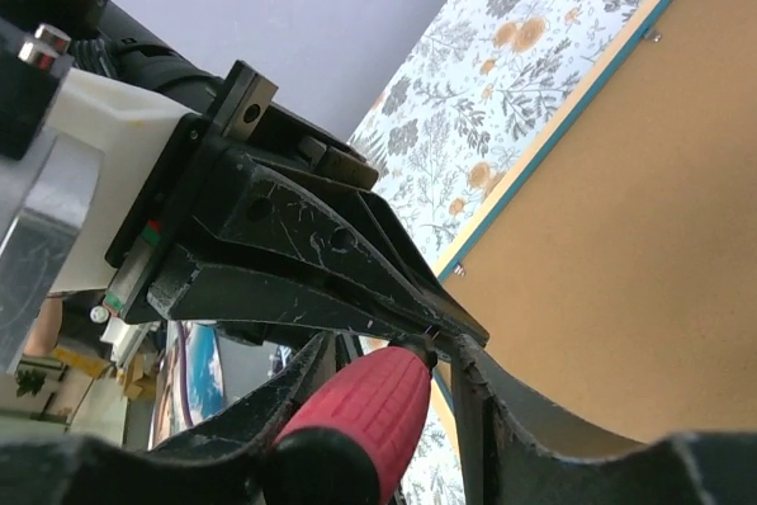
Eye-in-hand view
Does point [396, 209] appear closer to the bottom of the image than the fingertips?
No.
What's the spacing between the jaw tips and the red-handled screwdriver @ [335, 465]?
Around 7.1 cm, I'd say.
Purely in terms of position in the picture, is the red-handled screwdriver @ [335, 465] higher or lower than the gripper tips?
In the picture, the red-handled screwdriver @ [335, 465] appears lower than the gripper tips.
